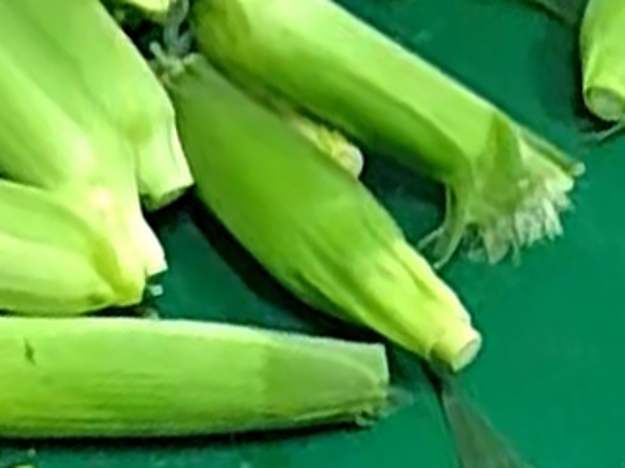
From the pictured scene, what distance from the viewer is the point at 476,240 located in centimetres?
74.8

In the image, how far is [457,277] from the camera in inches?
29.44

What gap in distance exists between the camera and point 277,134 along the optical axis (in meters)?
0.725

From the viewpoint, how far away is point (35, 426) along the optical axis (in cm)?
61.9

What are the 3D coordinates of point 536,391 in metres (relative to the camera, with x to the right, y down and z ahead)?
(0.109, 0.077, 0.701)

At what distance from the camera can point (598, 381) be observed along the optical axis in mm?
707

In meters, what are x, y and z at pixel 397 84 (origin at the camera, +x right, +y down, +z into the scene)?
(0.042, -0.075, 0.723)

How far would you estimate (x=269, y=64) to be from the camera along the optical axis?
719 millimetres

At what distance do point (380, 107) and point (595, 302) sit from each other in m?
0.150

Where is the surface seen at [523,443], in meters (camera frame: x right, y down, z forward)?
(0.098, 0.098, 0.671)

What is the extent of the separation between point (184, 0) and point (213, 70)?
0.178ft

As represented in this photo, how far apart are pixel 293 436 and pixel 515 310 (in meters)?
0.152

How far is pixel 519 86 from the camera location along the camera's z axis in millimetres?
858

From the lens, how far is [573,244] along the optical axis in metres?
0.774

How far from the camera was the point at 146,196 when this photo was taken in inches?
27.99

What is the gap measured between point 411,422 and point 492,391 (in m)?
0.050

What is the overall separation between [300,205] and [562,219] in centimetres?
15.9

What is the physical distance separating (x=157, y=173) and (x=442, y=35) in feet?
0.877
